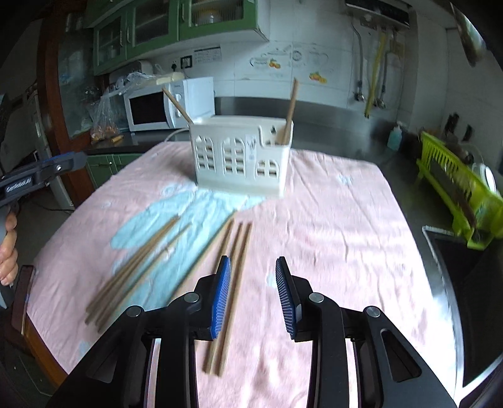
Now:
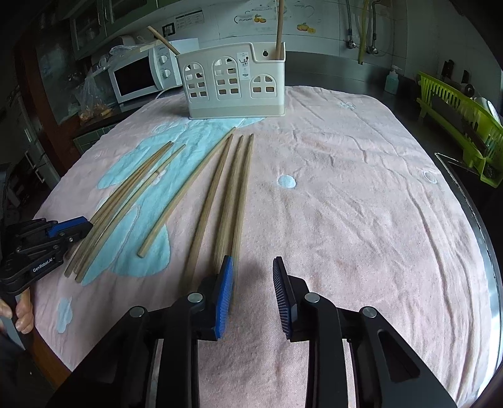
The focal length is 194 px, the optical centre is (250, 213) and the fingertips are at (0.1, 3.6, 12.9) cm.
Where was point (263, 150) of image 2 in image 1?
[259, 242]
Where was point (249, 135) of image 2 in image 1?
[248, 223]
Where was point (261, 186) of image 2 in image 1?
[252, 283]
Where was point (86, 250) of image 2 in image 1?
[107, 309]
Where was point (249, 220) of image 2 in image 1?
[240, 312]
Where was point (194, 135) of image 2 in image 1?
[200, 211]
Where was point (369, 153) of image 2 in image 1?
[351, 248]
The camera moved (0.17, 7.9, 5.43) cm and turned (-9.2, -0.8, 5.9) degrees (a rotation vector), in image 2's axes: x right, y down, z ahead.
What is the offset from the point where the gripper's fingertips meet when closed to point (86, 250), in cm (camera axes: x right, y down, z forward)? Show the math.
Match in image 1: (107, 309)
Lens distortion: significant, but it mostly cancels in the depth
With the camera's turn undone = (107, 309) rotated by (9.2, 0.8, -5.9) degrees = (129, 285)
Parallax in x = 129 - 86 = 43 px
Pixels from centre = 129 - 250 = -121 px
Depth = (focal length * move right - pixels from centre * move ahead) / parallax = (194 * 0.17 - (-121) * 5.43) / 43 = (32.98 - (-657.03)) / 43 = 690.01 / 43 = 16.0 cm
Right of the camera ≈ -18.8 cm
Down from the camera ≈ 4.2 cm
From the fingertips = (right, down, depth) - fingertips = (-18.8, 4.2, 16.0) - (0.1, 3.6, 12.9) = (-18.9, 0.6, 3.1) cm
Between the fingers? no
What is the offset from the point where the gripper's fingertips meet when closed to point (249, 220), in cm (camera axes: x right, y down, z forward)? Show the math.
Match in image 1: (240, 312)
Lens distortion: too large to triangulate
Estimated depth ≈ 17.3 cm
Right of the camera = (x - centre x) * depth / focal length = (249 - 250) * 17.3 / 194 = -0.1 cm
Down from the camera = (y - centre y) * depth / focal length = (220 - 213) * 17.3 / 194 = 0.6 cm
From the fingertips = (right, down, depth) - fingertips = (-0.1, 0.6, 17.3) - (0.1, 3.6, 12.9) = (-0.2, -3.0, 4.4) cm
Between the fingers? no
